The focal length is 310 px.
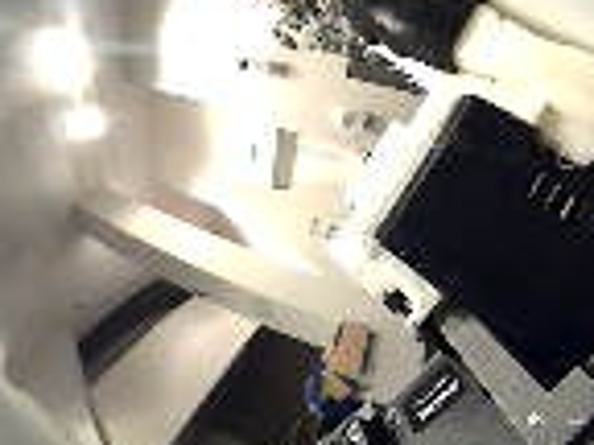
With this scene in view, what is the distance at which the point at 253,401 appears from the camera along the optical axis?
12.915ft

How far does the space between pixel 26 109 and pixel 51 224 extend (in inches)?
51.01

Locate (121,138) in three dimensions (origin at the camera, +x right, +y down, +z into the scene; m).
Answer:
(-2.172, -0.984, 3.472)

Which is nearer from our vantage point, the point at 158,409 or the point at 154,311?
the point at 158,409

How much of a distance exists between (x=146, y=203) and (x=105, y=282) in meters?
1.257

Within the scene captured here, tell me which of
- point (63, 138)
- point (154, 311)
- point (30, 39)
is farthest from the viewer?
point (154, 311)

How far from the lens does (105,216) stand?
327.1 cm

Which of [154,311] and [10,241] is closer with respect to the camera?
[10,241]

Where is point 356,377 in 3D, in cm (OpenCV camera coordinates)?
(40.6, 107.4, 207.8)

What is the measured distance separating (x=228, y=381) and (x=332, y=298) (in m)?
2.106

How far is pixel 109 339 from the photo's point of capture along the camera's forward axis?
3.976 metres

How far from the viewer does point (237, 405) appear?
3885 millimetres

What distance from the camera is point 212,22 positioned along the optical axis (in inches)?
102.57

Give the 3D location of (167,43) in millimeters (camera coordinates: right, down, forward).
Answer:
(-1393, -1860, 2830)

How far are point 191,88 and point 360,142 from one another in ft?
6.173

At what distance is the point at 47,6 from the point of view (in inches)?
76.17

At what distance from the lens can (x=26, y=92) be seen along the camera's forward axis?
7.082 feet

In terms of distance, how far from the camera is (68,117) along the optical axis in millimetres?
2685

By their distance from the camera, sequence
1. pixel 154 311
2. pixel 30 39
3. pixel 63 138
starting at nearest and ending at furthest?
1. pixel 30 39
2. pixel 63 138
3. pixel 154 311

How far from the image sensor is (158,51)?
290.9cm

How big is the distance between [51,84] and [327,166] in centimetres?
299.9

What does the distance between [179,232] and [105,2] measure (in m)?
2.649
